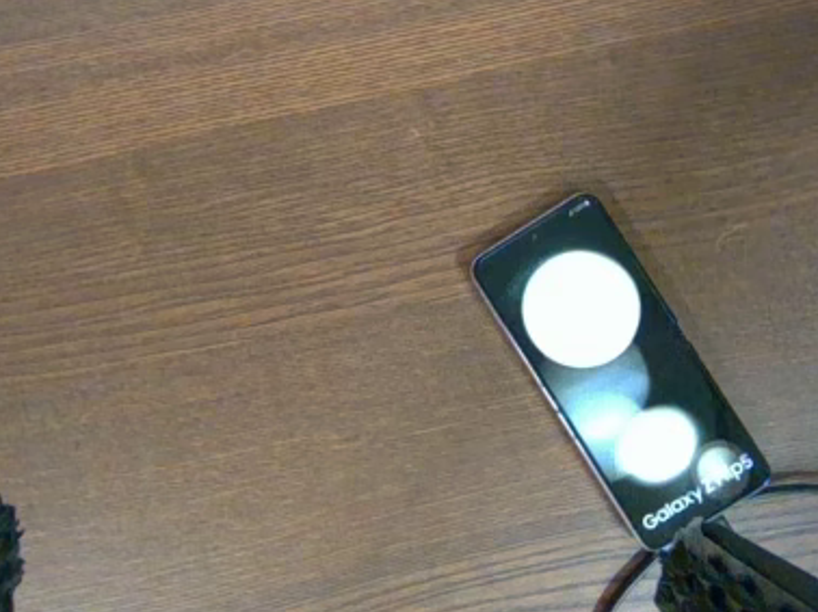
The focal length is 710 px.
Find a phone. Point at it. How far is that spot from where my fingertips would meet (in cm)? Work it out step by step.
Where the fingertips would meet: pixel (349, 554), depth ~ 9.5 cm
Phone: pixel (583, 314), depth ~ 33.5 cm
Forward = object depth - fingertip depth = 33.5 - 9.5 = 24.0 cm
Right of the fingertips ~ 10.9 cm
Down from the fingertips ~ -3.0 cm
Total distance = sqrt(forward**2 + right**2 + down**2) = sqrt(24.0**2 + 10.9**2 + (-3.0)**2) = 26.5 cm
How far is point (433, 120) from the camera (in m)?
0.35
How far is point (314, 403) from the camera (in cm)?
34.6
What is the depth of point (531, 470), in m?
0.34
